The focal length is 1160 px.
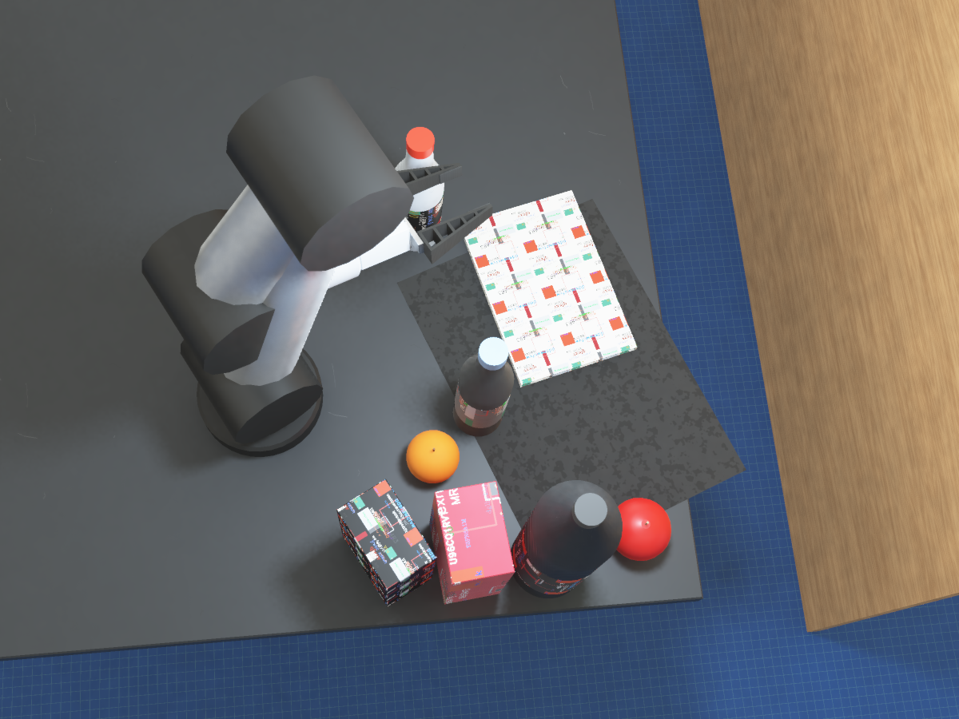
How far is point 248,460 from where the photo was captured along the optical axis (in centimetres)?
135.6

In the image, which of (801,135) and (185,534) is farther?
(801,135)

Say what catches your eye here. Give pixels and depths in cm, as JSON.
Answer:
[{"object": "box", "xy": [387, 542], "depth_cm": 117.7}]

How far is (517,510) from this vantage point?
1.360 metres

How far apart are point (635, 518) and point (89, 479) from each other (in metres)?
0.626

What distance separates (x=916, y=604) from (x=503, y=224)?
2.566ft

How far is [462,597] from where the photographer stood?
1284 millimetres

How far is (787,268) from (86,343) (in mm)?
1179

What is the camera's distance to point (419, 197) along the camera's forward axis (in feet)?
4.318

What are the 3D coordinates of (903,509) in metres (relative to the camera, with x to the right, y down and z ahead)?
(0.590, 0.209, 1.616)

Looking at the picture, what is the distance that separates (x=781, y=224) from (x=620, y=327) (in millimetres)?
709

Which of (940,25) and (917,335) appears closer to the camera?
(940,25)

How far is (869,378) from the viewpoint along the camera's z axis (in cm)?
169.7

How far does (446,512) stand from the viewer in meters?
1.171

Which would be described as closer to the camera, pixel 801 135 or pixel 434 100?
pixel 434 100

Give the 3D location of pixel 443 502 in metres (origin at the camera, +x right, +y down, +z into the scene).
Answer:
(-0.037, 0.144, 1.174)

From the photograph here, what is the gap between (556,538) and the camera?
109.2 cm

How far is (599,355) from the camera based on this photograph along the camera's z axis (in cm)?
141.6
